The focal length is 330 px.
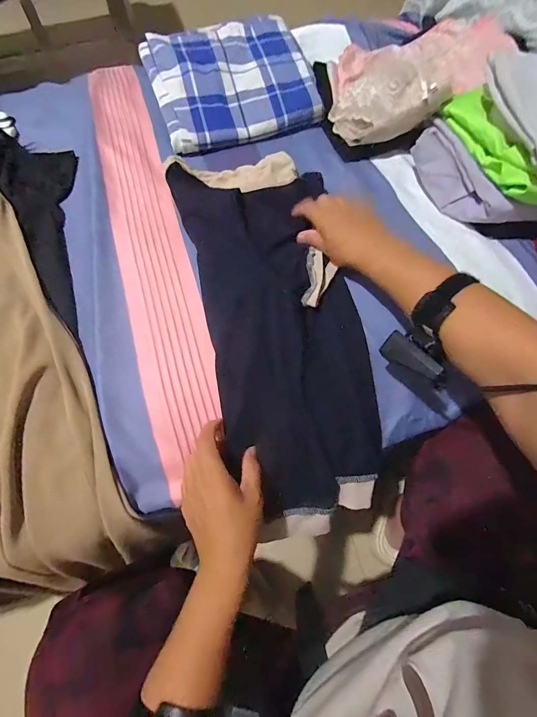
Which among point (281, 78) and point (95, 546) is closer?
point (95, 546)

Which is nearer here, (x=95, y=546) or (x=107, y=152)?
(x=95, y=546)

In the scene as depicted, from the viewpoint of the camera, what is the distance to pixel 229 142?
0.57 metres

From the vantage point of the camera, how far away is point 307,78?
58.5 cm

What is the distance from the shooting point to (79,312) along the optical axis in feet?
1.49

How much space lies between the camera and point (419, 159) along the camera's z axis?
1.690 ft

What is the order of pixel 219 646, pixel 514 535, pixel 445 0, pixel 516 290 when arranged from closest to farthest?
1. pixel 219 646
2. pixel 514 535
3. pixel 516 290
4. pixel 445 0

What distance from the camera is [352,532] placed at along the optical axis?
2.499 feet

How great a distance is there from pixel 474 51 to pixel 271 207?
0.49 metres

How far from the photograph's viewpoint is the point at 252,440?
1.355ft

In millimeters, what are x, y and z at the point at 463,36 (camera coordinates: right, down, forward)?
(347, -573, 592)

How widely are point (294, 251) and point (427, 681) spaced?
0.44 m

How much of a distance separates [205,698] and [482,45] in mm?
975

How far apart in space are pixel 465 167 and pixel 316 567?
808mm

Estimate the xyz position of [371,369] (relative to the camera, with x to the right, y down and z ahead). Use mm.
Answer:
(133, 15, 430)

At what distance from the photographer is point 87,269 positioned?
0.48 m

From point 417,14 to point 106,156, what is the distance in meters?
0.86

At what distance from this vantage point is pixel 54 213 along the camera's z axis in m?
0.52

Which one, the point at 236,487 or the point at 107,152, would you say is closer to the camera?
the point at 236,487

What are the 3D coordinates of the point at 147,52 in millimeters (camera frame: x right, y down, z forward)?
(-222, -559, 607)

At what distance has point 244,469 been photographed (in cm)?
37.8

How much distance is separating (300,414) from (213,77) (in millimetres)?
598

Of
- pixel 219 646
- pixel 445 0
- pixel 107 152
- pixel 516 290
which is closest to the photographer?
pixel 219 646
